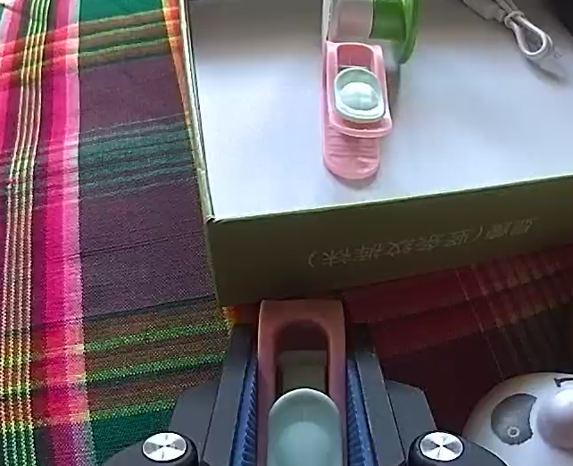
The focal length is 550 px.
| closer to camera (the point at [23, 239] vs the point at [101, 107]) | the point at [23, 239] |
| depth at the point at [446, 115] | 17.8 centimeters |
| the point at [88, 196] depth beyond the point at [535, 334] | 2.2 centimeters |
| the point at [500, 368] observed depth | 12.9 centimeters |
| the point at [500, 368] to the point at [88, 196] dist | 12.4 centimeters |
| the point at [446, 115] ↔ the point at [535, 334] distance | 8.1 centimeters |
